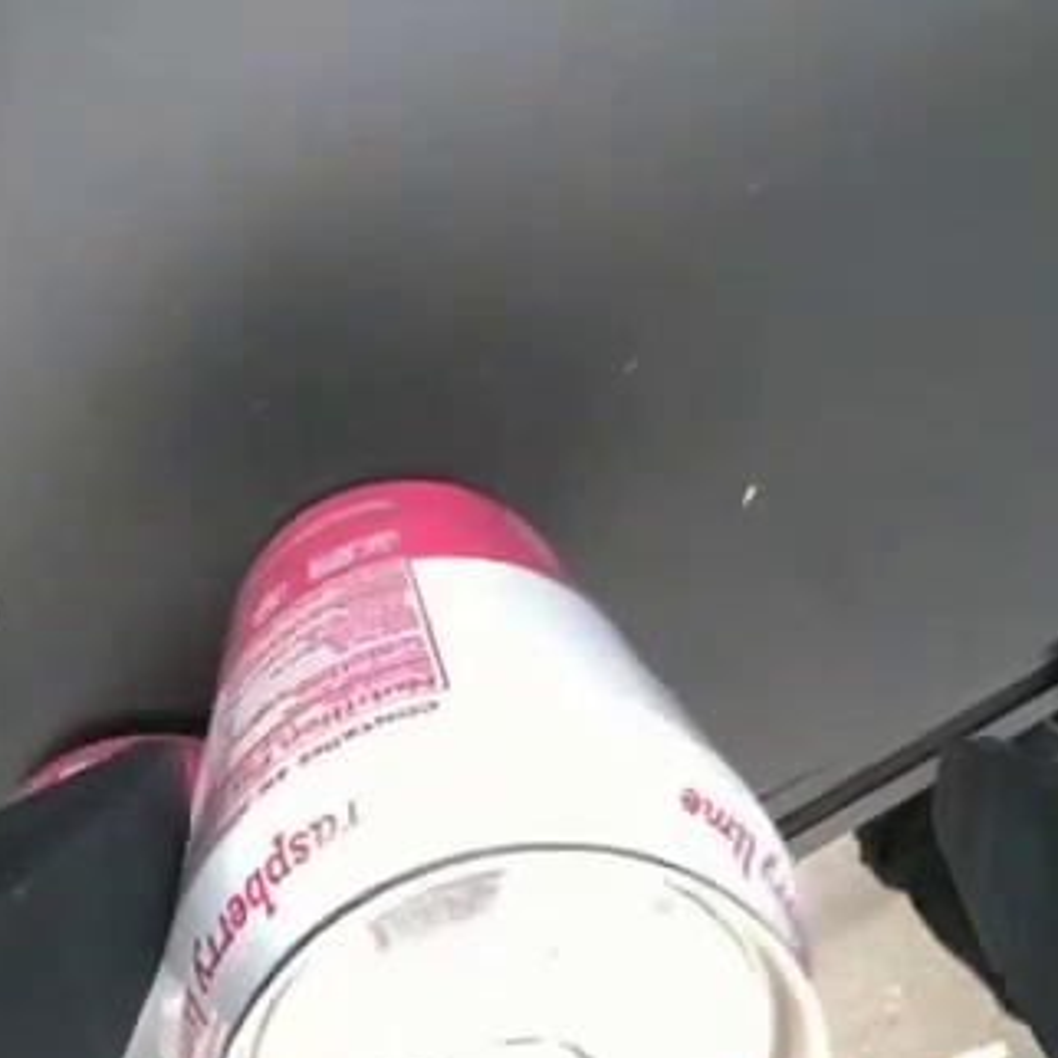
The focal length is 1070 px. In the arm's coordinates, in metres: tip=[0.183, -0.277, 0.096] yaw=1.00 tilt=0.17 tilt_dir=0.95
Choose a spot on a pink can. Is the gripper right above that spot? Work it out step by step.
Pink can: at (455, 892)
Where the gripper would land: (561, 787)
Offset right in the picture ≈ -0.014 m
Offset up in the picture ≈ 0.004 m
Picture right, in the arm's axes = (cos(yaw), sin(yaw)) = (cos(1.00), sin(1.00)) = (0.540, 0.841)
Picture up, in the arm's axes = (-sin(yaw), cos(yaw)) = (-0.841, 0.540)
Move = offset right * picture right + offset up * picture up = -0.014 * (0.540, 0.841) + 0.004 * (-0.841, 0.540) = (-0.011, -0.010) m
New position = tip + move = (0.183, -0.277) + (-0.011, -0.010) = (0.172, -0.287) m
Distance to move = sqrt((-0.011)^2 + (-0.010)^2) = 0.015 m
Lined up (within 0.02 m)? 0.015 < 0.02, so yes
